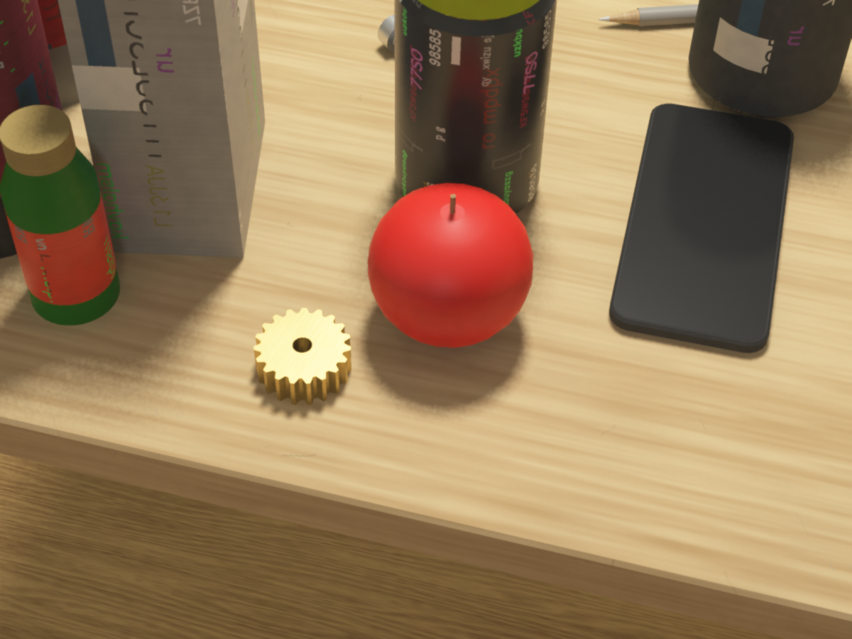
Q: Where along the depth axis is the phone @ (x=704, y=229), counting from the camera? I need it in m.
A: 0.756 metres
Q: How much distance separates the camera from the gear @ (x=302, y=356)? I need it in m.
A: 0.692 metres
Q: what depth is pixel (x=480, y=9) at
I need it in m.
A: 0.658 metres
